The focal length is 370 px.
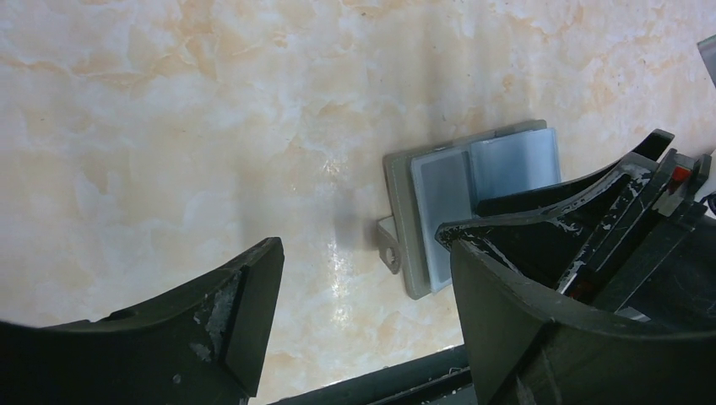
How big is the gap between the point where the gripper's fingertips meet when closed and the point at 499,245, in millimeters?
90

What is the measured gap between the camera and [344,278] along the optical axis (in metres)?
0.239

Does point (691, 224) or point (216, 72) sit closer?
point (691, 224)

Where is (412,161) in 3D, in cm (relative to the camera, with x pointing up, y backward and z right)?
(2.8, -24.6, 3.3)

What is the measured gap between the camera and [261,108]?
0.678ft

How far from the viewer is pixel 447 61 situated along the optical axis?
0.865 feet

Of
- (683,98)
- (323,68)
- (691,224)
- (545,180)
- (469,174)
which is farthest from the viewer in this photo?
(683,98)

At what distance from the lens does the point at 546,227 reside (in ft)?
0.588

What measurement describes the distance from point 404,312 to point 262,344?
0.517 ft

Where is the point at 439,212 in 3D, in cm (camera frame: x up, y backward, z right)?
(-0.7, -25.4, 5.2)

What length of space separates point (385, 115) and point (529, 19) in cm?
16.4

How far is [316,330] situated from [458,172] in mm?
144

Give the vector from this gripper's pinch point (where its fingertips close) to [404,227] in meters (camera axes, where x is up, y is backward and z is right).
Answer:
(0.002, -0.101, 0.028)

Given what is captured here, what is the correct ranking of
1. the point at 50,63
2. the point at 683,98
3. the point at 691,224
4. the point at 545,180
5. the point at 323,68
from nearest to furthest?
1. the point at 691,224
2. the point at 50,63
3. the point at 323,68
4. the point at 545,180
5. the point at 683,98

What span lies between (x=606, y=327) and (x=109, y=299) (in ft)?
0.680

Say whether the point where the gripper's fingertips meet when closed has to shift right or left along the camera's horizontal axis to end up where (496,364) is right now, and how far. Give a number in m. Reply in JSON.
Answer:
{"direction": "right", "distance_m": 0.035}

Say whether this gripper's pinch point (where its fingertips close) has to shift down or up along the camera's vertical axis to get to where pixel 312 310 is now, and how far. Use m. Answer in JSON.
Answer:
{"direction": "down", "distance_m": 0.049}

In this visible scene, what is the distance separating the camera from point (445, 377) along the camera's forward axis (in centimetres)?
29.2

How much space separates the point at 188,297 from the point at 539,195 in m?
0.225

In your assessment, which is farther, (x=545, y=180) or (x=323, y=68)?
(x=545, y=180)

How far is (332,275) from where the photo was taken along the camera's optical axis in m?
0.235

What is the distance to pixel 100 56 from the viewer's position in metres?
0.171

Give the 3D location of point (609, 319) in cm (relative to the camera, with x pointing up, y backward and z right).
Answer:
(-2.3, -7.2, 4.9)

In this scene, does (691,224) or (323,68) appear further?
(323,68)

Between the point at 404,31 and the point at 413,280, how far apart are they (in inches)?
6.72

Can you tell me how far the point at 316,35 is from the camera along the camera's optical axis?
218mm

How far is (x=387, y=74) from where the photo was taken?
24.2 cm
